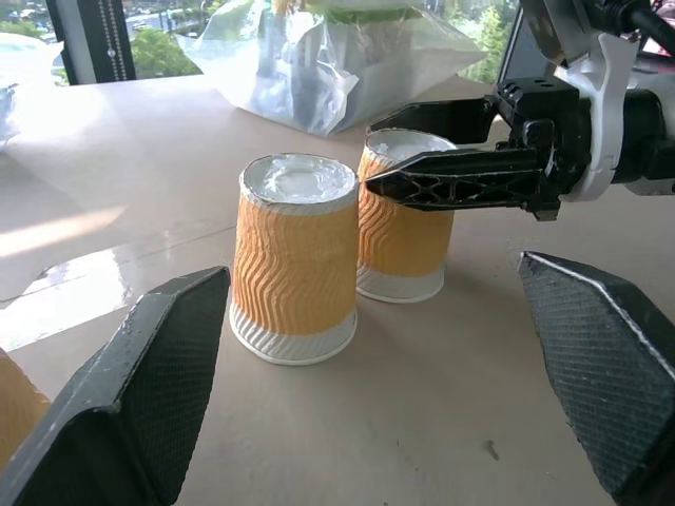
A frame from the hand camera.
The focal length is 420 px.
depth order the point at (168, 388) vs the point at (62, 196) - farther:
The point at (62, 196)
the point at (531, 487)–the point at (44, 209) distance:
351 mm
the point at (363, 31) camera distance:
432 mm
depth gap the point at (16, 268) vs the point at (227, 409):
67 mm
